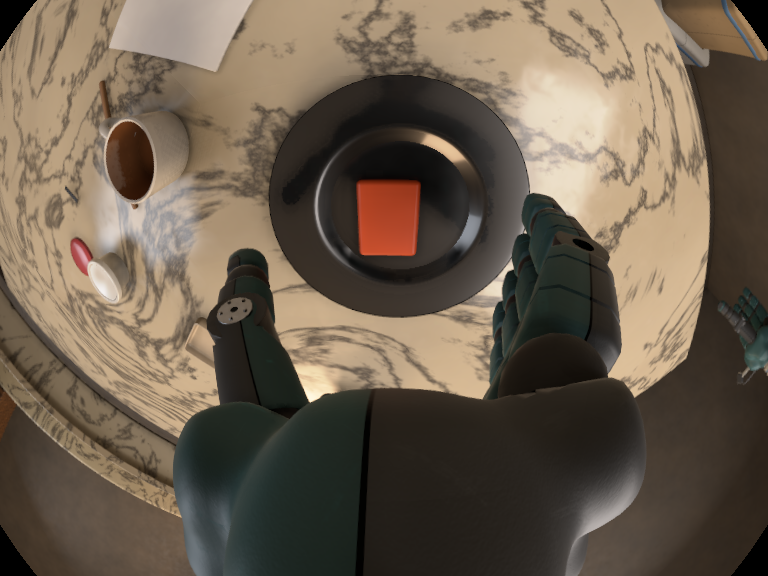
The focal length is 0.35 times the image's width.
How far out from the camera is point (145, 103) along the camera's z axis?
0.157 metres

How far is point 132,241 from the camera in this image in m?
0.258

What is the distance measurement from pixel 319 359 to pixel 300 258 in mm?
184

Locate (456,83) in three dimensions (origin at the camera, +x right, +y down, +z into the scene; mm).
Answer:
(59, -166, 172)

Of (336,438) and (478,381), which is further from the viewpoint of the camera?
(478,381)

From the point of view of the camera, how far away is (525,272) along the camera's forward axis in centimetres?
12.6

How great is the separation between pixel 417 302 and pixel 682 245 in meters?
0.452

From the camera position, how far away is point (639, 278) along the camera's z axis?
0.928 ft

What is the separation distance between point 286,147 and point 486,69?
7.05 inches

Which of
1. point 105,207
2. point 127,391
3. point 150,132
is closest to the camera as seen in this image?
point 150,132

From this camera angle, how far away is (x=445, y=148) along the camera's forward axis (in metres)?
0.200

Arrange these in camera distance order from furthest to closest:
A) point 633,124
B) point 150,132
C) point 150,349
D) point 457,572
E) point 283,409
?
point 150,349
point 633,124
point 150,132
point 283,409
point 457,572

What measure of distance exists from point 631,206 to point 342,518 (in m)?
0.382

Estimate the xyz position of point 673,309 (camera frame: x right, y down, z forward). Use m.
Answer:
(0.586, 0.044, 0.324)

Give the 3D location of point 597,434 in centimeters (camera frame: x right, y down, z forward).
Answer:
(3.1, 2.1, 2.7)

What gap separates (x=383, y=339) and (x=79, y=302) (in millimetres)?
704

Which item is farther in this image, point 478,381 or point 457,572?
point 478,381

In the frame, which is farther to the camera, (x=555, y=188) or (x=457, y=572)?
(x=555, y=188)

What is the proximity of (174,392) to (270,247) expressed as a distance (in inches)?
22.77

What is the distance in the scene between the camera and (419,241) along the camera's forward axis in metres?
0.260

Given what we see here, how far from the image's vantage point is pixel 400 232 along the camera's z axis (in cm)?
24.5

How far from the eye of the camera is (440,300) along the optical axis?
28.9 cm

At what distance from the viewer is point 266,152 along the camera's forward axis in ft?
0.686
